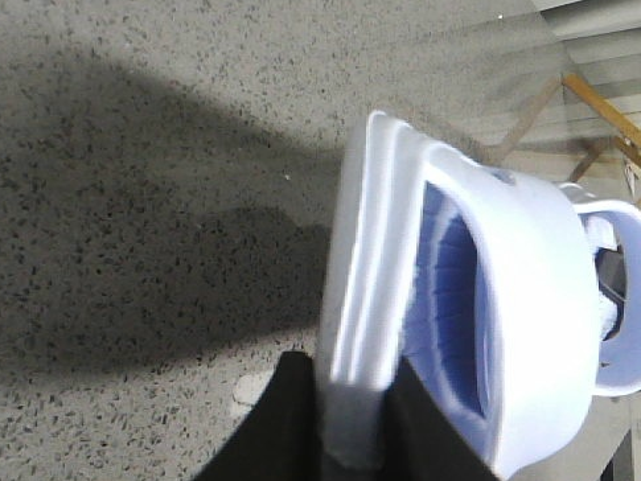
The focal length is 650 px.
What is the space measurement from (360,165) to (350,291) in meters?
0.028

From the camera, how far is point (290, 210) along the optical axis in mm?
315

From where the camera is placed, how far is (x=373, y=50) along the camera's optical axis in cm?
40.0

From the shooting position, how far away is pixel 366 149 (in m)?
0.126

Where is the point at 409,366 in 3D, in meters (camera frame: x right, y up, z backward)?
(0.015, -0.021, -0.109)

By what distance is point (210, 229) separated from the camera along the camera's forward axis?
0.873 feet

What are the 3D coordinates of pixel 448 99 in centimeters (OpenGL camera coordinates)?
(10.2, 11.2, -51.2)

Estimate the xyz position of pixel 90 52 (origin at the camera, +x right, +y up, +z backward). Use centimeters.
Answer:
(-7.6, 6.3, -21.9)

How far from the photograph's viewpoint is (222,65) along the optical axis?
0.276 metres

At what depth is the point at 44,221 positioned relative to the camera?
202 mm

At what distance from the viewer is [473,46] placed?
57.2 centimetres

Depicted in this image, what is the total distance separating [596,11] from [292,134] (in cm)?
71.0

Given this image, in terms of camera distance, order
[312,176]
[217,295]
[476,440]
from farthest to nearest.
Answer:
[312,176] → [217,295] → [476,440]

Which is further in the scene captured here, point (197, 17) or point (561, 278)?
point (197, 17)

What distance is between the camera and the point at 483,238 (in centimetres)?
17.1

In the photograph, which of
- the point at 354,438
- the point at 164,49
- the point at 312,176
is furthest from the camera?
the point at 312,176

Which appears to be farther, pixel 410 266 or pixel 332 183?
pixel 332 183

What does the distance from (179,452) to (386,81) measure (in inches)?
10.38

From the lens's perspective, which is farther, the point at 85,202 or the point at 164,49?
the point at 164,49

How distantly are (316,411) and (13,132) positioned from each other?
0.468 ft

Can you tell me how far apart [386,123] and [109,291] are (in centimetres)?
12.9

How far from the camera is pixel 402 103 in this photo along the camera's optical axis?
1.424 feet

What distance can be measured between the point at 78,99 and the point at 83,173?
0.95 inches
